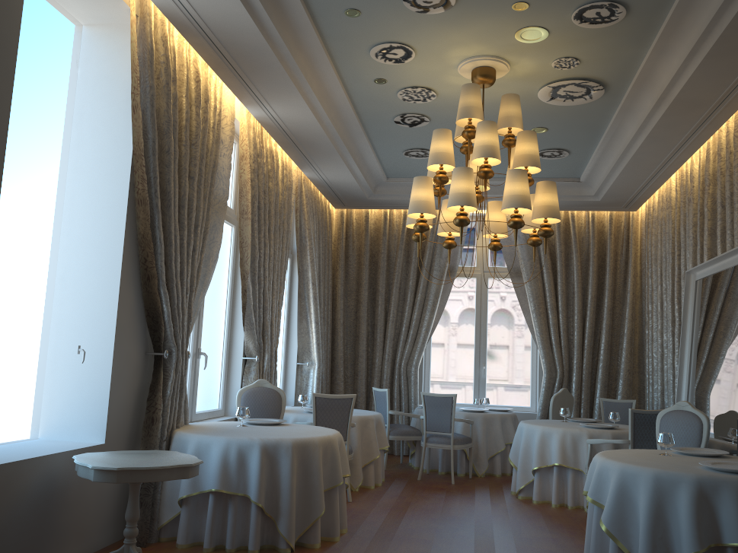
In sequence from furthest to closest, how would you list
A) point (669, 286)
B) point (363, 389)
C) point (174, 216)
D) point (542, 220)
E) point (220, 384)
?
1. point (363, 389)
2. point (669, 286)
3. point (220, 384)
4. point (542, 220)
5. point (174, 216)

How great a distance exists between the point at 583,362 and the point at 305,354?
171 inches

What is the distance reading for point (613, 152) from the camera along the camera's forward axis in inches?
336

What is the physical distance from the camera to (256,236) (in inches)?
304

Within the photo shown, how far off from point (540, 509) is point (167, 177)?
4983mm

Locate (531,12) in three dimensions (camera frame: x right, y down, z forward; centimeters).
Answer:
(132, -215, 547)

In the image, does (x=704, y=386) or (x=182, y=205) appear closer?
(x=182, y=205)

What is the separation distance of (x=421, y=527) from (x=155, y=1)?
192 inches

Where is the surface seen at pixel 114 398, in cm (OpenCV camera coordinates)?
(-191, 92, 511)

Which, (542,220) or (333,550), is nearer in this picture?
(333,550)

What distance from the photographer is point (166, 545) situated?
5.15 m

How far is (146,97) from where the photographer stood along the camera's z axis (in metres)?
5.29

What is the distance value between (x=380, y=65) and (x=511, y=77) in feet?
4.30

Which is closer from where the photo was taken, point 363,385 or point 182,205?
point 182,205

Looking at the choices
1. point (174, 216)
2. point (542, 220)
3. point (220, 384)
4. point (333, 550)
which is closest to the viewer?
point (333, 550)

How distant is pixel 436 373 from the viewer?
17760 millimetres

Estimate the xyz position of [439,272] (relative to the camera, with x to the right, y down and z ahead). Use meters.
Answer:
(1.15, -0.06, 11.10)

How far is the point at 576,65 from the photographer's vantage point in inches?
250

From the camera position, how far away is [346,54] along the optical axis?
6.37 m

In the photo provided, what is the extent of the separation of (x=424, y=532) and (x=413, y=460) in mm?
3859

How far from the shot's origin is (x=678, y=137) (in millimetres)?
7403

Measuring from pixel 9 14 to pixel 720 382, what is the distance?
21.1ft

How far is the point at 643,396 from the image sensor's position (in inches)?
414
